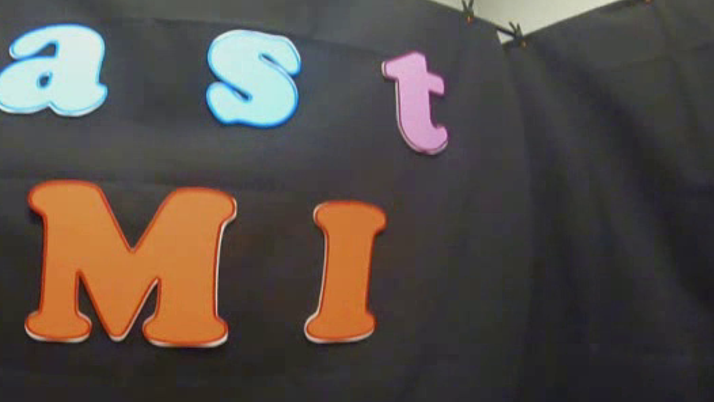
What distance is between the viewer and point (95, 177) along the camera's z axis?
1.804ft

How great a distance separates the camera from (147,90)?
0.609m

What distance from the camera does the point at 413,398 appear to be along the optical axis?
752 mm

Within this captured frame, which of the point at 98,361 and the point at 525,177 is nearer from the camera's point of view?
the point at 98,361

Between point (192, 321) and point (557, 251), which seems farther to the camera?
point (557, 251)

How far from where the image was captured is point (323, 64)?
76.6 cm

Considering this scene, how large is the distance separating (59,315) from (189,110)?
0.421 m

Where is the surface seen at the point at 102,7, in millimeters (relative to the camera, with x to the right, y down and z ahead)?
(-400, -409, 601)

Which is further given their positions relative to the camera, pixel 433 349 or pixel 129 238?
pixel 433 349

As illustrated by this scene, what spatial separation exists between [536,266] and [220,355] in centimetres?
69.0

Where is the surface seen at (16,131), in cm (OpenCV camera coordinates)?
(-49.1, -14.1, 49.8)

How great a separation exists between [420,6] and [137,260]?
87.5 centimetres

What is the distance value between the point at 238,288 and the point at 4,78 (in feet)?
1.809

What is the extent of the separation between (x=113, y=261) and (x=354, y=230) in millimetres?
392

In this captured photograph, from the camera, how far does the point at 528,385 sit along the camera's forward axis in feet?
2.730

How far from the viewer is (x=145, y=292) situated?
573mm

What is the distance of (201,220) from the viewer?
61.7 cm

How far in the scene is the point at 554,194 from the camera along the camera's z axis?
2.993 ft

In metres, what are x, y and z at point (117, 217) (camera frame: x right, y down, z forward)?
(-0.345, 0.023, 0.561)

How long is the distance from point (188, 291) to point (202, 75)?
0.399 meters

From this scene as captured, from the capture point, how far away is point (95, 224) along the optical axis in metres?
0.541
